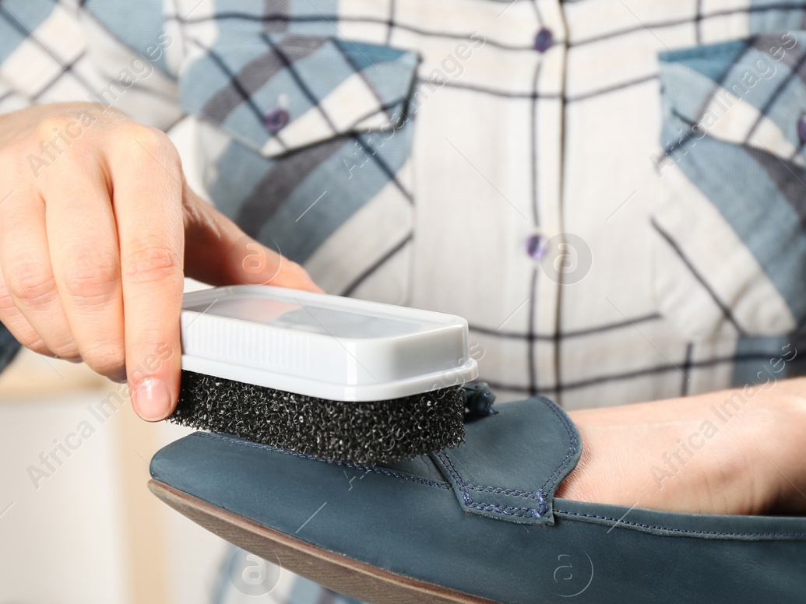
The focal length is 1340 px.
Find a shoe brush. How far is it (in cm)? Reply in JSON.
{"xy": [324, 373], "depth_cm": 39.2}
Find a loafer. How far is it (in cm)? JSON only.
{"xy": [592, 567], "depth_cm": 44.6}
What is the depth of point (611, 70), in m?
0.536
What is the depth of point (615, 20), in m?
0.538
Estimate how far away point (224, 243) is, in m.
0.475
